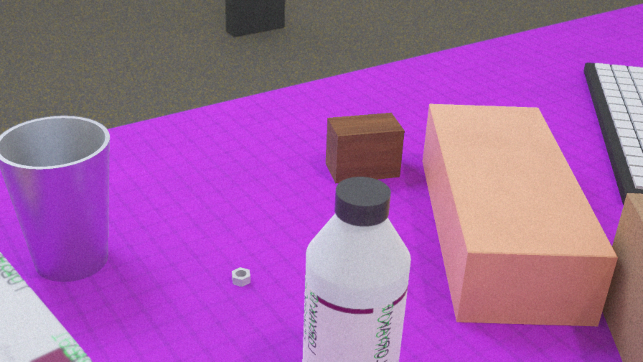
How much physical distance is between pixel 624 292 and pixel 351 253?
214mm

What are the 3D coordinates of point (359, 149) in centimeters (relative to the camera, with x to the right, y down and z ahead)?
(3.3, -2.7, 68.7)

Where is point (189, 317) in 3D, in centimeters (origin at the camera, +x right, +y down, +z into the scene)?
(-9.1, 9.5, 54.1)

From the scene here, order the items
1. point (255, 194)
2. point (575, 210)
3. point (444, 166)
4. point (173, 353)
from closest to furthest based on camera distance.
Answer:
point (173, 353), point (575, 210), point (444, 166), point (255, 194)

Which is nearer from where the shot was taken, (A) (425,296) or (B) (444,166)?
(A) (425,296)

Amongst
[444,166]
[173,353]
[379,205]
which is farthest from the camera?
[444,166]

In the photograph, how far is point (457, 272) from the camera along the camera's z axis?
548mm

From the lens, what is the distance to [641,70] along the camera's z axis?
908mm

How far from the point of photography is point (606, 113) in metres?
0.81

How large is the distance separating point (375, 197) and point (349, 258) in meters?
0.04

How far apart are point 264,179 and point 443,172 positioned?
170mm

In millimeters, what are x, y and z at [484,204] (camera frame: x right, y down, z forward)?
(117, 17, 565)

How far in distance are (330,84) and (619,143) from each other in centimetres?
31.4

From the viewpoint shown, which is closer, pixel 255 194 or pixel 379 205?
pixel 379 205

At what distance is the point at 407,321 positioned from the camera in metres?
0.55

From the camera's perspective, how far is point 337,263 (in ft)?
1.38

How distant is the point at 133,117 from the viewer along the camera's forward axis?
8.042 ft

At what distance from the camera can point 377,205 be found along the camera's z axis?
41.1 cm

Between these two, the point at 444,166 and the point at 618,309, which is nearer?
the point at 618,309

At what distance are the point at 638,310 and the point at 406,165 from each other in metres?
0.28

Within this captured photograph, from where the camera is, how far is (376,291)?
1.384 ft

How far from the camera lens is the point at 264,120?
801 millimetres

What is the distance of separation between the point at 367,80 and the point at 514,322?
0.42 metres
